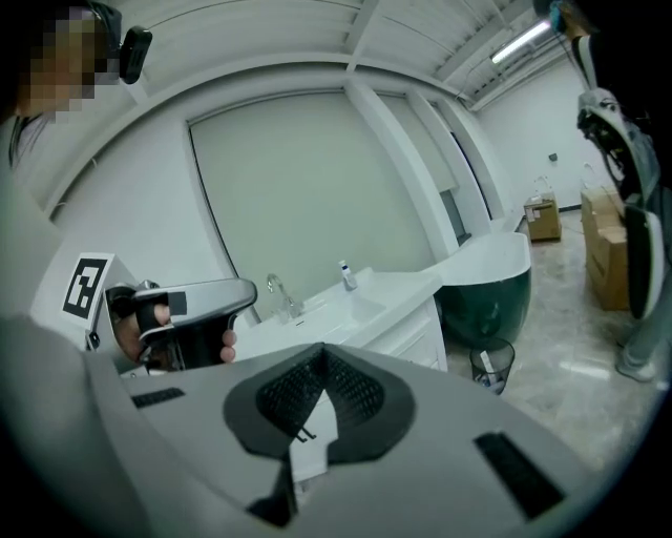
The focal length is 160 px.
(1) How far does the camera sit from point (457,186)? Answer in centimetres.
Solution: Around 153.2 centimetres.
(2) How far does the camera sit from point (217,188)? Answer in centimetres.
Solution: Around 86.8 centimetres.
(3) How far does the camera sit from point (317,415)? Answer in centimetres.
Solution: Around 41.1 centimetres.
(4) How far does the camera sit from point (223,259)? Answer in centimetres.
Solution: Around 82.8 centimetres.
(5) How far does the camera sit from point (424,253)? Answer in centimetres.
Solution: Around 129.1 centimetres.
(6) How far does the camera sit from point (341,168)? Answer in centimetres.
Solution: Around 109.2 centimetres.
